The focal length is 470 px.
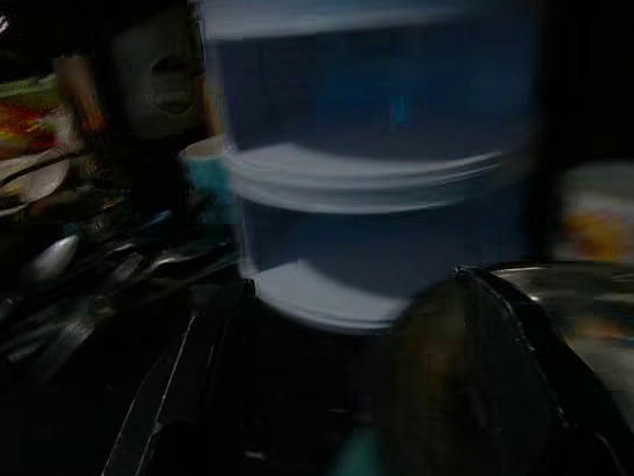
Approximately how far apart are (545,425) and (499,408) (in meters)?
0.01

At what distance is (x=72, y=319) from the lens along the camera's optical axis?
0.41 meters

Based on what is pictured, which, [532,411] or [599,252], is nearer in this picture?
[532,411]

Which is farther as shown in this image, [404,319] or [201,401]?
[404,319]

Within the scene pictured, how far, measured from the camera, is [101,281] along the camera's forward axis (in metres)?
0.47

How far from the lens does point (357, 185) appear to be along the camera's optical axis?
30.0 cm

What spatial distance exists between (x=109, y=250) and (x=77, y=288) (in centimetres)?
5.7

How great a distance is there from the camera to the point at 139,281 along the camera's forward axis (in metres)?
0.46

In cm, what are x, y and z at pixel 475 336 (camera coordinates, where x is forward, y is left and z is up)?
(9.8, -3.3, -2.0)

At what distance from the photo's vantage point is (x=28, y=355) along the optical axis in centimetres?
38.0

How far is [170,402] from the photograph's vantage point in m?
0.07

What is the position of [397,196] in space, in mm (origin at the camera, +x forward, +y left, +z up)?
(293, -51, 26)

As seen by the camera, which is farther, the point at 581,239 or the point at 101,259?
the point at 101,259

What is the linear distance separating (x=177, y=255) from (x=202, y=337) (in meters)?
0.42

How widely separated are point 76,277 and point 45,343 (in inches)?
4.09

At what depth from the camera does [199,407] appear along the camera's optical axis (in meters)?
0.07

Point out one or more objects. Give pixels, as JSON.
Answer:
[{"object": "white tiered container", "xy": [374, 121]}]

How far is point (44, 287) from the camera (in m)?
0.47
